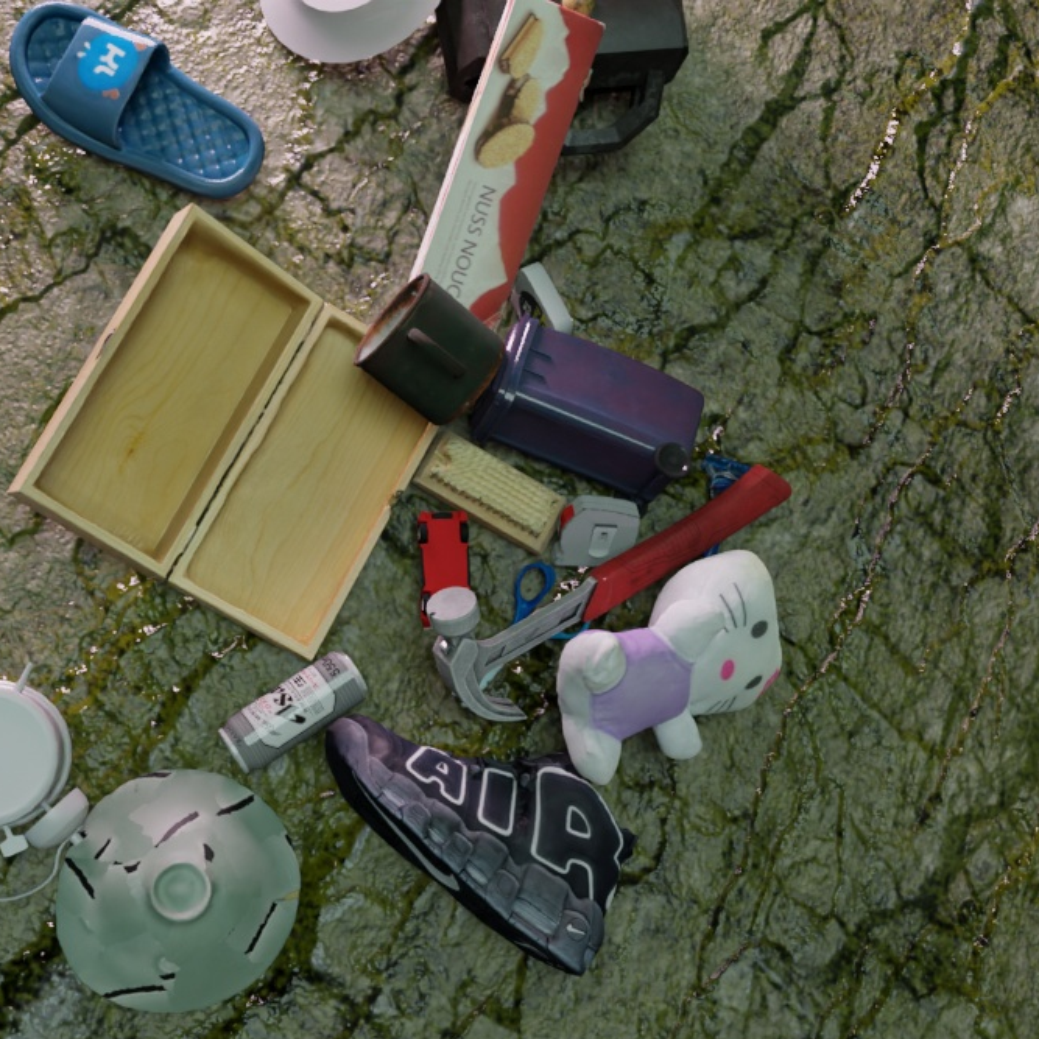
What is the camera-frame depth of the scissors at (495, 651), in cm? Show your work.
Edges: (434, 650), (596, 583)
Actual size across the line of sight ≈ 13.5 cm
Apparent size = √((596 - 434)² + (650 - 583)²) = 175 px
Focal length ≈ 1430 px
Distance from the camera = focal length × actual size / apparent size = 1430 × 13.5 / 175 = 110.3 cm
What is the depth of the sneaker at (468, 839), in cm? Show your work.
Edges: (331, 723), (602, 942)
Actual size across the line of sight ≈ 25.3 cm
Apparent size = √((602 - 331)² + (942 - 723)²) = 348 px
Distance from the camera = focal length × actual size / apparent size = 1430 × 25.3 / 348 = 104.0 cm
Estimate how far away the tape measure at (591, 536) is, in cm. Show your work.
Edges: (557, 531), (640, 531)
Actual size across the line of sight ≈ 6.4 cm
Apparent size = 640 - 557 = 83 px
Distance from the camera = focal length × actual size / apparent size = 1430 × 6.4 / 83 = 110.3 cm
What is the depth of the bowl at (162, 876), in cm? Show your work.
Edges: (55, 892), (300, 890)
Actual size across the line of sight ≈ 17.0 cm
Apparent size = √((300 - 55)² + (892 - 890)²) = 245 px
Distance from the camera = focal length × actual size / apparent size = 1430 × 17.0 / 245 = 99.2 cm
